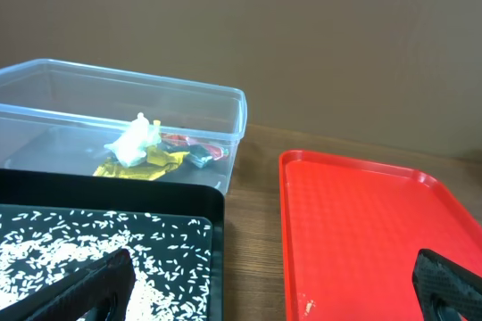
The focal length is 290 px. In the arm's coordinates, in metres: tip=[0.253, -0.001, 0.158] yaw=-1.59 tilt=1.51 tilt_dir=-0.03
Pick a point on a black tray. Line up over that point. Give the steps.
Black tray: pixel (20, 187)
Going straight down, the gripper lands: below the picture
Gap right in the picture ≈ -0.241 m
Gap up in the picture ≈ 0.179 m
Picture right, in the arm's axes = (cos(yaw), sin(yaw)) = (cos(-1.59), sin(-1.59)) = (-0.019, -1.000)
Picture up, in the arm's axes = (-sin(yaw), cos(yaw)) = (1.000, -0.019)
Move = gap right · picture right + gap up · picture up = -0.241 · (-0.019, -1.000) + 0.179 · (1.000, -0.019) = (0.184, 0.238) m
Goal = tip + move = (0.253, -0.001) + (0.184, 0.238) = (0.437, 0.237) m
Distance to move = √(0.184² + 0.238²) = 0.301 m
Already lined up (within 0.02 m)? 0.301 ≥ 0.02, so no
